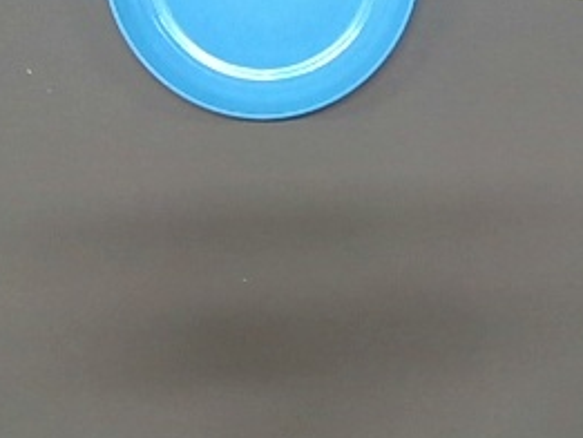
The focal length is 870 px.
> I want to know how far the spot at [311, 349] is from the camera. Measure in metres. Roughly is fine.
Roughly 0.62 meters.
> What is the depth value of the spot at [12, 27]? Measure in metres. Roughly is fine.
Approximately 0.57 meters.
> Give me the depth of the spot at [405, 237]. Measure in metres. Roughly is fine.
About 0.60 meters from the camera.
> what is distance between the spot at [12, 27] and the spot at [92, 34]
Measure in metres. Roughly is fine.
0.05 meters or so.
